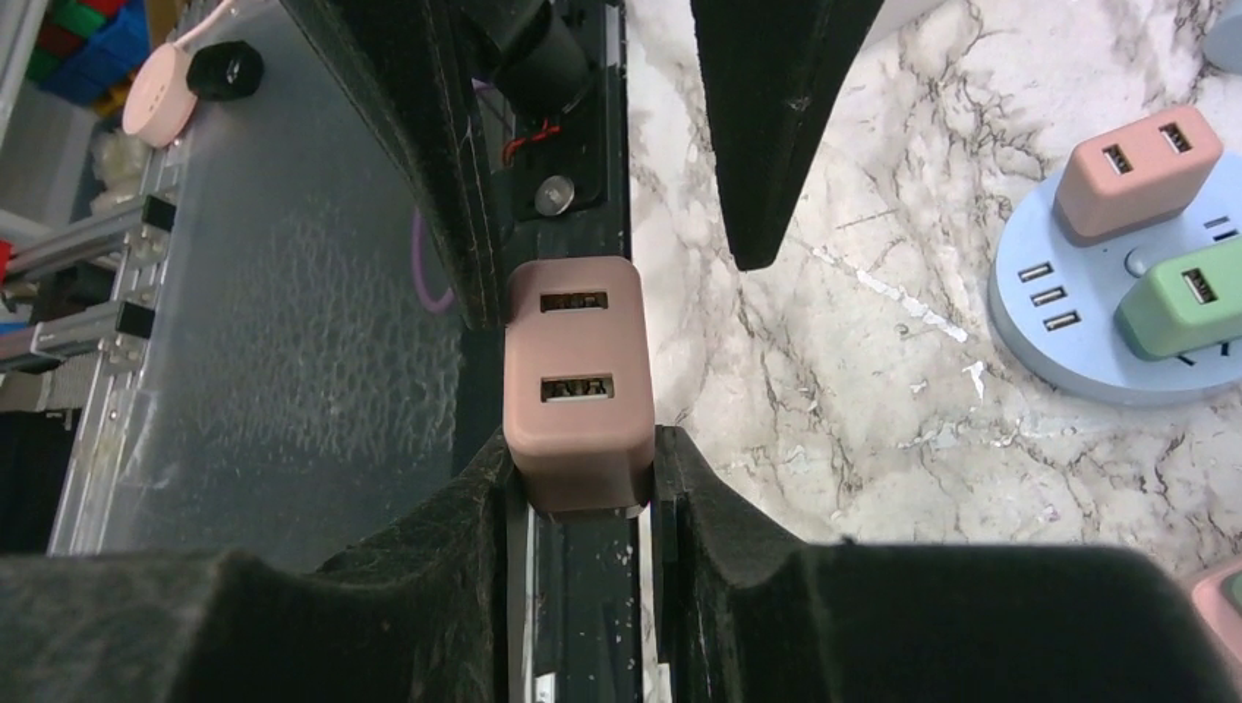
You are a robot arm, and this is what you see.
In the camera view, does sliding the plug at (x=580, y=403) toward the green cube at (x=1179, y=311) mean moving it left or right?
Right.
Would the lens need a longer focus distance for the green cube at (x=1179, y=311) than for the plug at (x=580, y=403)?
Yes.
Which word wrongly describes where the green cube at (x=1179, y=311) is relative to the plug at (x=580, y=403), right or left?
Left.
